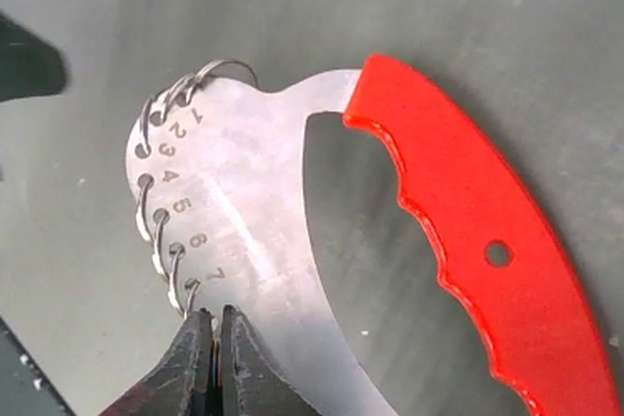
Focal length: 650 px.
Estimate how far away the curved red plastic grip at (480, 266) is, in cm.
14.9
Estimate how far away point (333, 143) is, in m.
0.200
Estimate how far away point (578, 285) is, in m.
0.150
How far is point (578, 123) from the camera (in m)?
0.153
